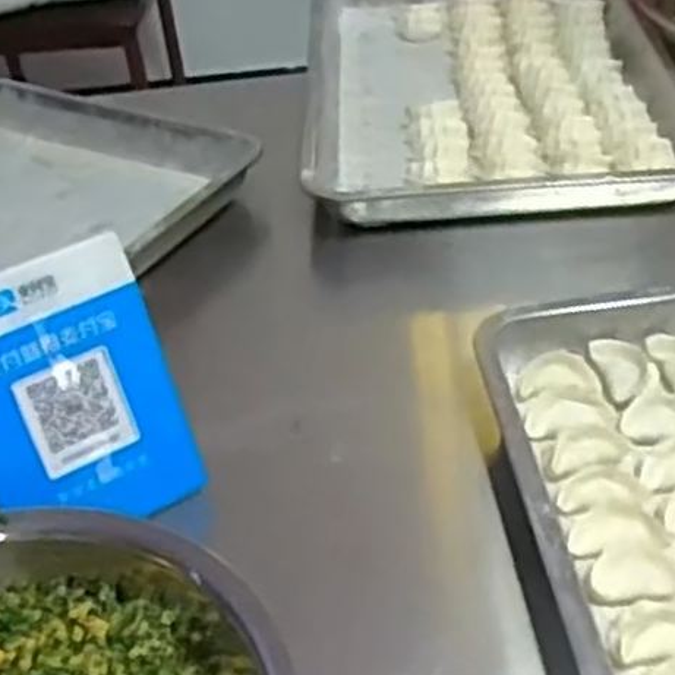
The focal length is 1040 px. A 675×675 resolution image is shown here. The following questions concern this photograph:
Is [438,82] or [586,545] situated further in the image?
[438,82]

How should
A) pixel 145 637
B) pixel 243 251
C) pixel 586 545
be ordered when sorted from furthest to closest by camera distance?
pixel 243 251
pixel 586 545
pixel 145 637

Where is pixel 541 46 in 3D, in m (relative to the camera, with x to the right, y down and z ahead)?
(0.214, -0.307, 1.092)

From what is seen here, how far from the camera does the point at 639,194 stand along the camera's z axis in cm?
84.8

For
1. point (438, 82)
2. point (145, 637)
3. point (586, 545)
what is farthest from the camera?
point (438, 82)

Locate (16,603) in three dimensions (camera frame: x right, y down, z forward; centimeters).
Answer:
(-16.6, 13.8, 53.7)

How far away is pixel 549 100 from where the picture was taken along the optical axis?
3.238 feet

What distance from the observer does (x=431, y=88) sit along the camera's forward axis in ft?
3.574

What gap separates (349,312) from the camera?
35.87 inches

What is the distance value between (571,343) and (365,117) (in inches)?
16.79

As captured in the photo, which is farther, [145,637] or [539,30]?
[539,30]

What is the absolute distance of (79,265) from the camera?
1.989 ft

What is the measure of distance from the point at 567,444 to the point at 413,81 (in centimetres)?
59.1

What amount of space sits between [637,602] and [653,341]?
20.8 centimetres

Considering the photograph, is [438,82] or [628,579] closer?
[628,579]

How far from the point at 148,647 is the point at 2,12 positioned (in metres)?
1.727

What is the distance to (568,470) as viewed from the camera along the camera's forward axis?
0.613 m

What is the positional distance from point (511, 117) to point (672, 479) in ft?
1.525

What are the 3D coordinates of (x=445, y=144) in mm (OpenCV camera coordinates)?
(97, -174, 934)

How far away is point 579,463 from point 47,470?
0.313 m

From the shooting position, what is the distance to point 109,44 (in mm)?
2025

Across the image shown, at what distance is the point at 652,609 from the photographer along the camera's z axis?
53.0 cm

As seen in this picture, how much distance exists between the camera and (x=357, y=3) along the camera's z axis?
4.033 feet
